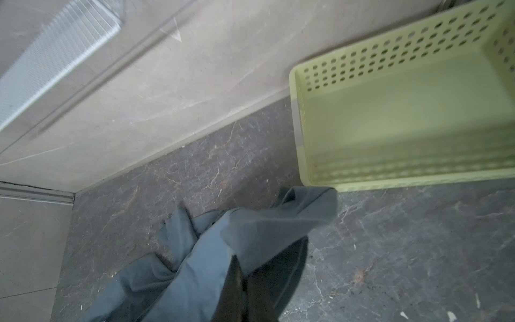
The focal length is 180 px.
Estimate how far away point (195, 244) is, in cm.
38.7
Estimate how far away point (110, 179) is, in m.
0.598
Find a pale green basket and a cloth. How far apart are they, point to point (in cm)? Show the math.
Pale green basket: pixel (403, 103), depth ≈ 30.3 cm
Cloth: pixel (153, 293), depth ≈ 39.3 cm
Gap in the image plane ≈ 59.3 cm
Depth gap = 39.3 − 30.3 = 9.0 cm
Total distance = √(gap in the image plane² + depth gap²) = √(59.3² + 9.0²) = 60.0 cm
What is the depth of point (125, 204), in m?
0.529
